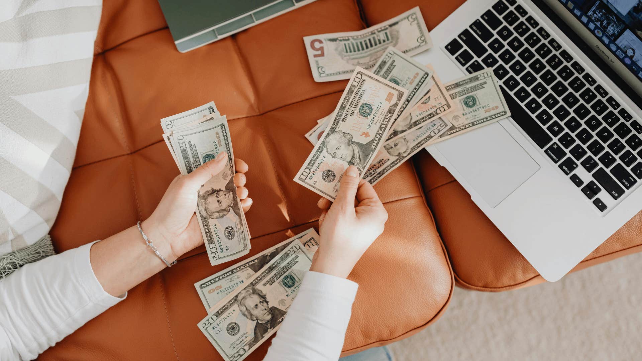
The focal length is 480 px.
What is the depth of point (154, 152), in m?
0.600
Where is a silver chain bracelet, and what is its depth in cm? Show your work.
Position in the image: (152, 246)
Endpoints: (136, 224), (170, 266)
Size in pixels = √((170 − 136)² + (266 − 224)²) = 54 px
True size ≈ 6.4 cm
Depth = focal length × true size / size in pixels = 480 × 6.4 / 54 = 56.9 cm
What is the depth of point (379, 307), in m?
0.566
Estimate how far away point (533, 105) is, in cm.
57.7
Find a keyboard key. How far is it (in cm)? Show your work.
Position in the image: (526, 121)
Endpoints: (501, 89), (545, 145)
Size in pixels = √((545 − 501)² + (145 − 89)²) = 71 px
True size ≈ 8.6 cm
Depth = focal length × true size / size in pixels = 480 × 8.6 / 71 = 58.1 cm
